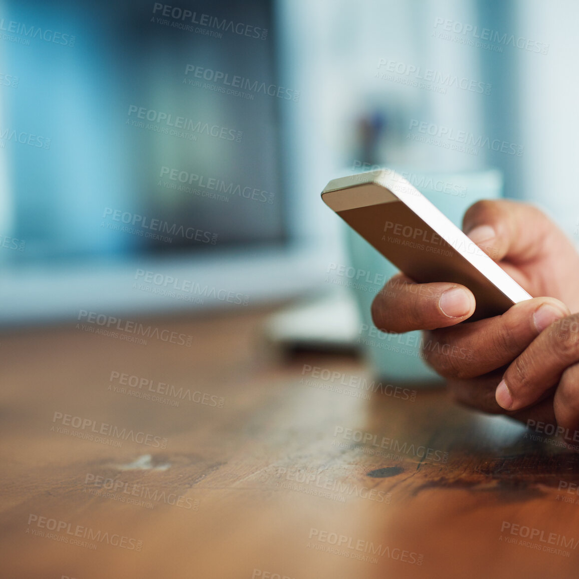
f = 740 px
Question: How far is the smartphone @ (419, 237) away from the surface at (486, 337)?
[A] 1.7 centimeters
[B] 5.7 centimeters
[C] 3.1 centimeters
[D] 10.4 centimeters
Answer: [B] 5.7 centimeters

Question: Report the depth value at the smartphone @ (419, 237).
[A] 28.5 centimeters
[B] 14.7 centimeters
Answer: [A] 28.5 centimeters

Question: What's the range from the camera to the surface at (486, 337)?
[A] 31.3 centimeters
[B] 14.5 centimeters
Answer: [A] 31.3 centimeters

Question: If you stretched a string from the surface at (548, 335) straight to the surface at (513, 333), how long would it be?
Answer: 1.8 centimeters.

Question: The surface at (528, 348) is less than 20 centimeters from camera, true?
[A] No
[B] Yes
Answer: [A] No

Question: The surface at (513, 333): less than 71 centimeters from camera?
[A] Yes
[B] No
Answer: [A] Yes

